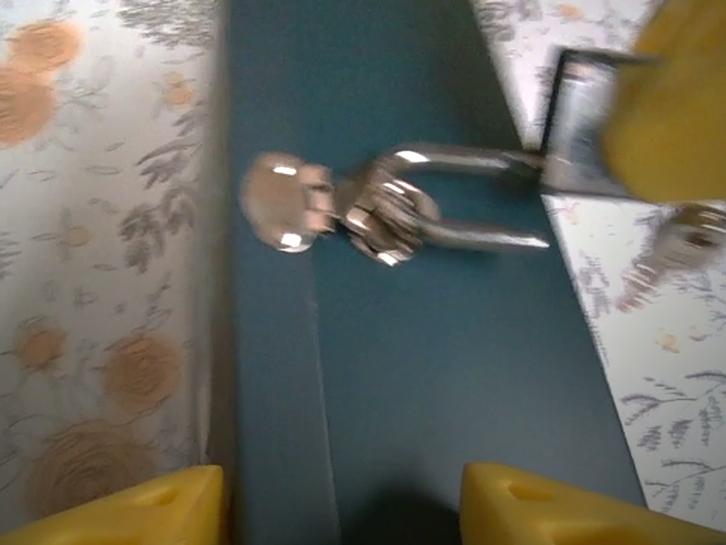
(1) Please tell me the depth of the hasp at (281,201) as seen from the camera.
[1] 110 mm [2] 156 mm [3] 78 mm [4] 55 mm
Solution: 1
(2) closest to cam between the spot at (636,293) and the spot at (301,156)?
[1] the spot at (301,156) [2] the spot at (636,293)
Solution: 1
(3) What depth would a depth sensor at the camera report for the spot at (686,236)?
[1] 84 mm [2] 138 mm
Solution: 2
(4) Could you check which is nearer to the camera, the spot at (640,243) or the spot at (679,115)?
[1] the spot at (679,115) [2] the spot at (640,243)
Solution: 1
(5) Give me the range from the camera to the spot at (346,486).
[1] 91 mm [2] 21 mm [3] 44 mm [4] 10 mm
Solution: 1
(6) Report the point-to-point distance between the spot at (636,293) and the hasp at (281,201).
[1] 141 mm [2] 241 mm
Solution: 2
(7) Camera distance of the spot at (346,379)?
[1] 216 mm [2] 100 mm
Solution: 2
